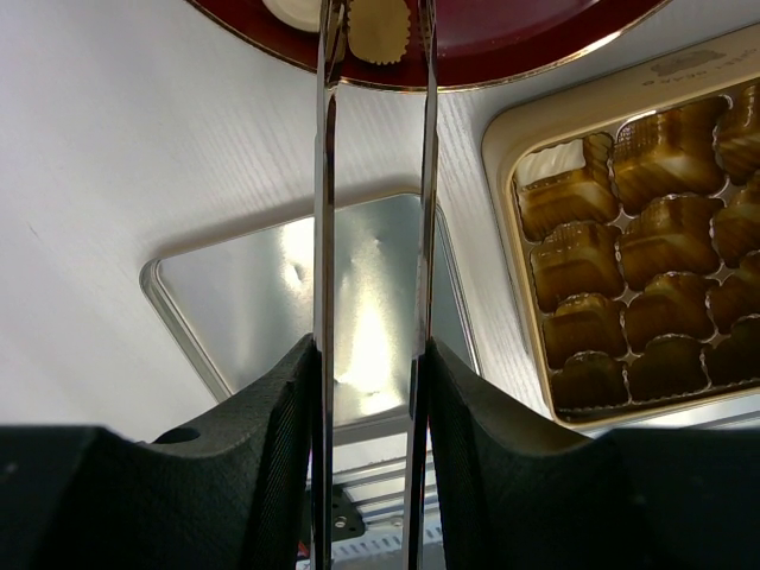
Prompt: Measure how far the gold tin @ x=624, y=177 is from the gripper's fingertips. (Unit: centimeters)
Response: 15.6

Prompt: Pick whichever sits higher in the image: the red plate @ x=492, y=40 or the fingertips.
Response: the red plate @ x=492, y=40

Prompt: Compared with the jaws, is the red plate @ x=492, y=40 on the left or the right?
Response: right

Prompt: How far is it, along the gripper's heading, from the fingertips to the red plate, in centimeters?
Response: 14.0

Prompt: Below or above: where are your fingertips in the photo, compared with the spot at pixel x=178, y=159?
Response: below

